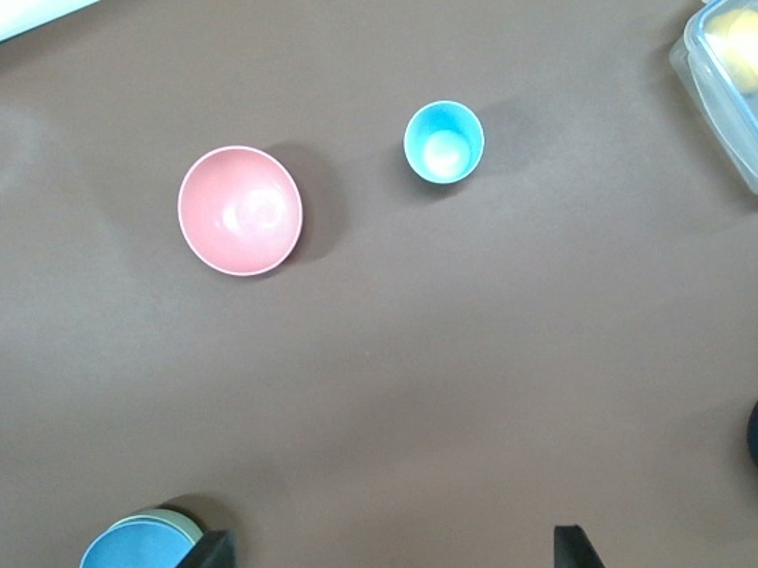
### Quick check: width of the blue bowl @ <444, 143>?
Around 8.2 centimetres, I'd say.

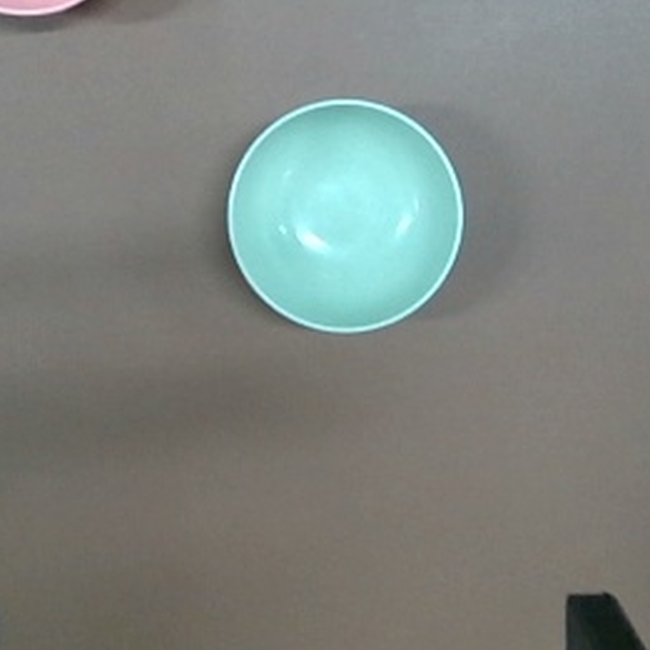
### Quick check: width of the green bowl?
Around 13.8 centimetres, I'd say.

